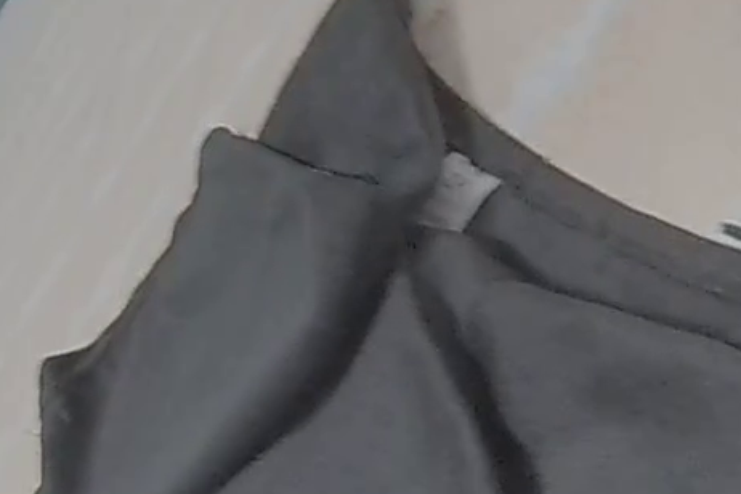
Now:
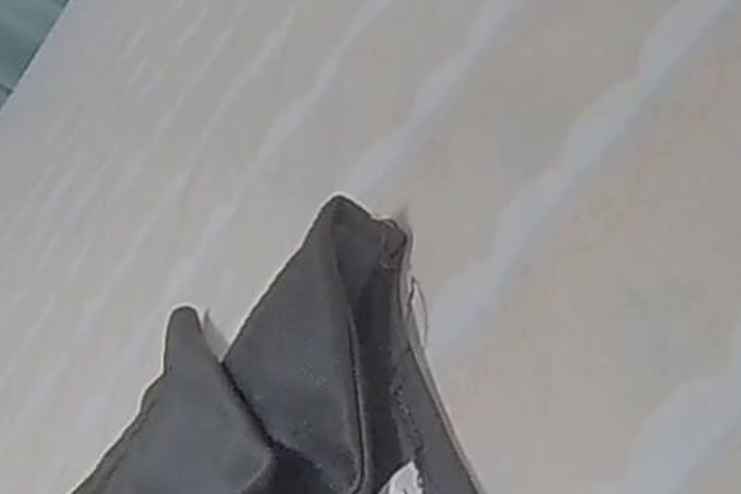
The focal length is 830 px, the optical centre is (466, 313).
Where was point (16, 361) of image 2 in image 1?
[21, 256]
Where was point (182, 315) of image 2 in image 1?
[214, 136]
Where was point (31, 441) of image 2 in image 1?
[41, 325]
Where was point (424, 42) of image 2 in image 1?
out of view
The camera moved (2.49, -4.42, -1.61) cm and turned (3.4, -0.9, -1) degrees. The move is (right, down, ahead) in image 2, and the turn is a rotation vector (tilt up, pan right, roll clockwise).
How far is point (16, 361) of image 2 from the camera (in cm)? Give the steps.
In image 1: (21, 256)
Lens distortion: too large to triangulate
Depth ~ 51.2 cm
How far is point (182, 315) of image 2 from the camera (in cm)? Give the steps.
In image 1: (214, 136)
Lens distortion: too large to triangulate
Depth ~ 29.9 cm
